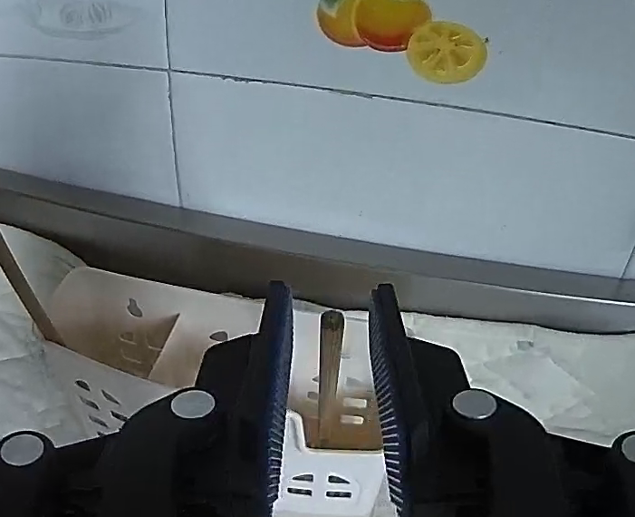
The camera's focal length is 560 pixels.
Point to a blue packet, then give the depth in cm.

Not visible

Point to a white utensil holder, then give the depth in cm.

column 327, row 487, 29.7 centimetres

